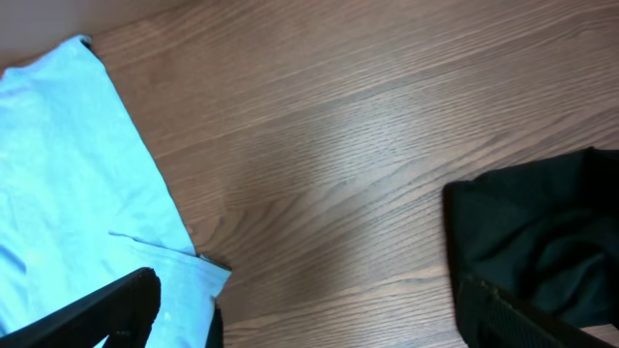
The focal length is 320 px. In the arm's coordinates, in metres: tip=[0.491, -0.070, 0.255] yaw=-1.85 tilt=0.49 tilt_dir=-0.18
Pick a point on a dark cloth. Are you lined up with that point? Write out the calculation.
Dark cloth: at (532, 216)
Where the gripper would land: (321, 213)
Gap right in the picture ≈ 0.231 m
Gap up in the picture ≈ 0.001 m
Picture right, in the arm's axes = (cos(yaw), sin(yaw)) = (cos(-1.85), sin(-1.85)) = (-0.276, -0.961)
Picture up, in the arm's axes = (-sin(yaw), cos(yaw)) = (0.961, -0.276)
Move = gap right × picture right + gap up × picture up = 0.231 × (-0.276, -0.961) + 0.001 × (0.961, -0.276) = (-0.063, -0.222) m
New position = tip + move = (0.491, -0.070) + (-0.063, -0.222) = (0.428, -0.292) m
Length of the move = √((-0.063)² + (-0.222)²) = 0.231 m
Lined up (within 0.02 m)? 0.231 ≥ 0.02, so no
